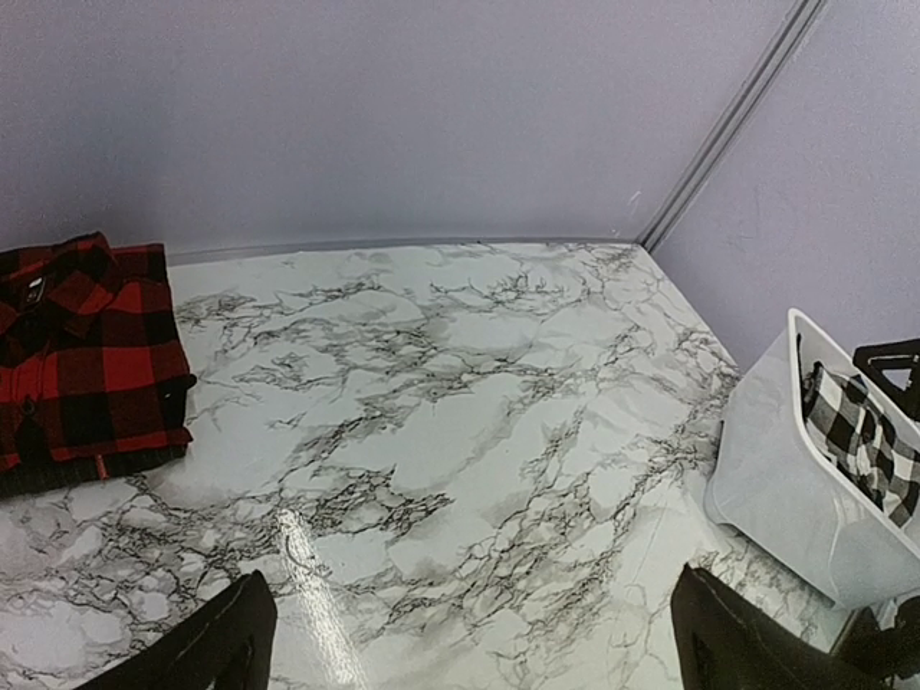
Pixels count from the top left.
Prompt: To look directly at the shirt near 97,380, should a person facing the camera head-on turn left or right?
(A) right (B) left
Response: (A)

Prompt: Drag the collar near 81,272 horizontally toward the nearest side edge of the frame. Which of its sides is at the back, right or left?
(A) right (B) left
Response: (A)

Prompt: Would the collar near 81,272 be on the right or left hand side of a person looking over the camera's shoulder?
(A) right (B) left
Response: (B)

